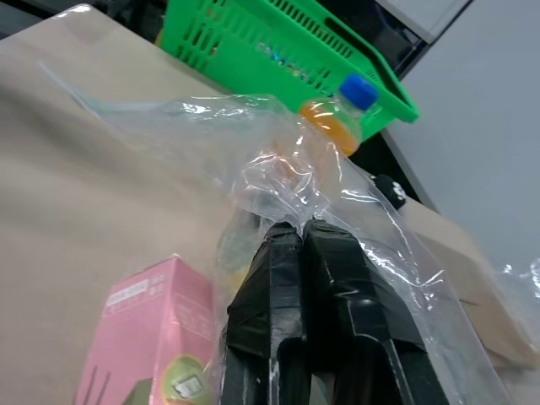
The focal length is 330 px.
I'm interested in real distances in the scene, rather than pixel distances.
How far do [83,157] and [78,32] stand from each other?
20.7 cm

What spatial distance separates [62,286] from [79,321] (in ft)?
0.07

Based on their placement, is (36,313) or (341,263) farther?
(36,313)

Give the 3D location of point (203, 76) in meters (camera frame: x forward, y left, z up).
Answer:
(0.455, 0.087, 0.176)

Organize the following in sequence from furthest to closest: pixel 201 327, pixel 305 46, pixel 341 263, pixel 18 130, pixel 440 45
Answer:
pixel 440 45, pixel 305 46, pixel 18 130, pixel 201 327, pixel 341 263

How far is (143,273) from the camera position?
0.18 meters

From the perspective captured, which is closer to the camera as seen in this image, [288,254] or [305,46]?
[288,254]

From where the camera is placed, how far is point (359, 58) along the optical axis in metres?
0.65

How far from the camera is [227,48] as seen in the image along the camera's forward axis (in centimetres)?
43.2

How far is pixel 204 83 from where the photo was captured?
0.44 metres

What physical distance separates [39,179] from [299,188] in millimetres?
183

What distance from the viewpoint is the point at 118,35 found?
1.323 feet

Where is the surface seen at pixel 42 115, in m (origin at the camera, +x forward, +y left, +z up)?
(0.249, 0.170, 0.068)

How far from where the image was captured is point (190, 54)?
0.44 metres

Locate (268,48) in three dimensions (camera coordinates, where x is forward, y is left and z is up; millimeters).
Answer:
(430, -2, 203)

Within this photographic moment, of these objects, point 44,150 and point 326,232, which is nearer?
point 326,232

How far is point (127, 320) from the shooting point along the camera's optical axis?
16.0cm

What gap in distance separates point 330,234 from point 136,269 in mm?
162

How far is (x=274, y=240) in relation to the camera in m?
0.08

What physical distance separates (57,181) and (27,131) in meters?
0.05

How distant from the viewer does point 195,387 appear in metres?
0.12

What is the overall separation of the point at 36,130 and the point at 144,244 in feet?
0.39

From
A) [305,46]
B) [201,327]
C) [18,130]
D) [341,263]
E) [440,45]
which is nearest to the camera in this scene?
[341,263]
